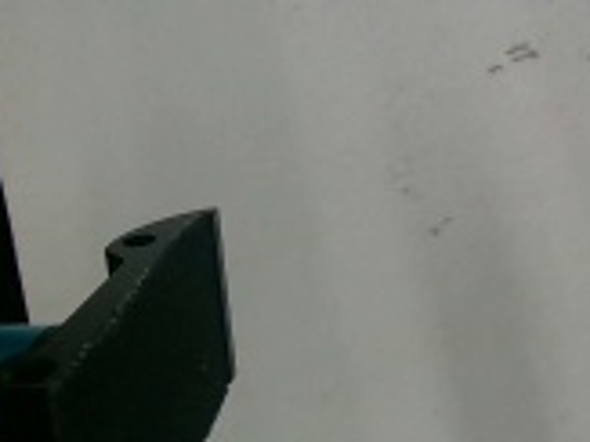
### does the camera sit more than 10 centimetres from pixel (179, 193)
yes

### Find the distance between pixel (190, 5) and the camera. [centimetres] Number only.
25.9

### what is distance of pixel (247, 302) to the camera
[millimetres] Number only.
237

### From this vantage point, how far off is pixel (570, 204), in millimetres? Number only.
221

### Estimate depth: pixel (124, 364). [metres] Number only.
0.081

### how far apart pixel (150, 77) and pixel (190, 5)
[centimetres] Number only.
2.7

